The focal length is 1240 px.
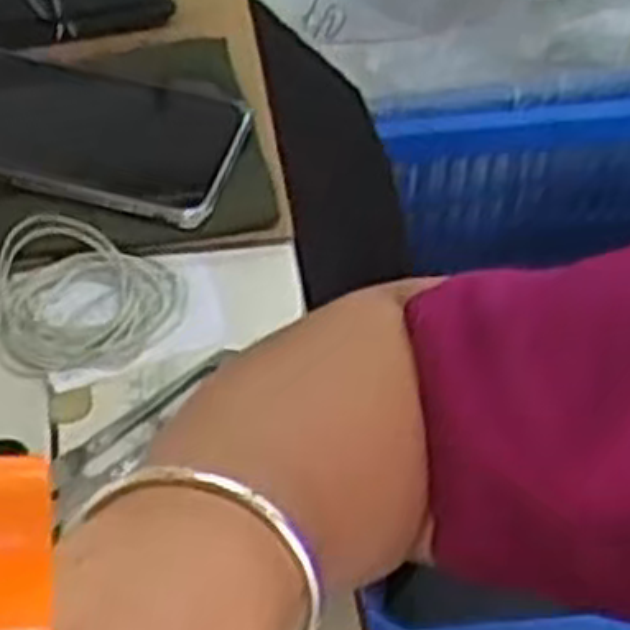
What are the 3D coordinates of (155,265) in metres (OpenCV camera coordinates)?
(-0.073, -0.023, 0.567)

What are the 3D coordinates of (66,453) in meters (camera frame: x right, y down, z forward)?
(-0.101, 0.056, 0.504)

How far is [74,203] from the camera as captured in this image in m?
0.568

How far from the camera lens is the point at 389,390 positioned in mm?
387

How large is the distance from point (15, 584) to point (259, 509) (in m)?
0.198

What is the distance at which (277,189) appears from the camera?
1.930 ft

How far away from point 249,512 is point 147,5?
16.36 inches

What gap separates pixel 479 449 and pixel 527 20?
2.658 ft

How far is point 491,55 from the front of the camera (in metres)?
1.127

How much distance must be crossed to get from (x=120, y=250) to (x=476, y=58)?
64.3 centimetres

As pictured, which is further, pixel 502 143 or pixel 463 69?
pixel 463 69

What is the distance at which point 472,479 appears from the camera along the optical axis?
15.06 inches

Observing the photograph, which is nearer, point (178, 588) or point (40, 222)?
point (178, 588)

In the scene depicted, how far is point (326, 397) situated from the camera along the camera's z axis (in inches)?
14.96

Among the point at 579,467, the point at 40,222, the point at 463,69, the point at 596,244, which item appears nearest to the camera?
the point at 579,467

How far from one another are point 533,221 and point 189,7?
1.436 ft

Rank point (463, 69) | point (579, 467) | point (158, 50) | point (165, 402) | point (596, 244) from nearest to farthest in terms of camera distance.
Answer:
point (579, 467) → point (165, 402) → point (158, 50) → point (596, 244) → point (463, 69)

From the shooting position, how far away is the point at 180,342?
542 mm

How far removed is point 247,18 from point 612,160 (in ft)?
1.304

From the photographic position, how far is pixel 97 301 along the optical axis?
0.557 metres

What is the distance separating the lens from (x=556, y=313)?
1.269 ft

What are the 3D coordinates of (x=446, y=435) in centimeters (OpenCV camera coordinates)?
(4.1, 3.7, 39.0)
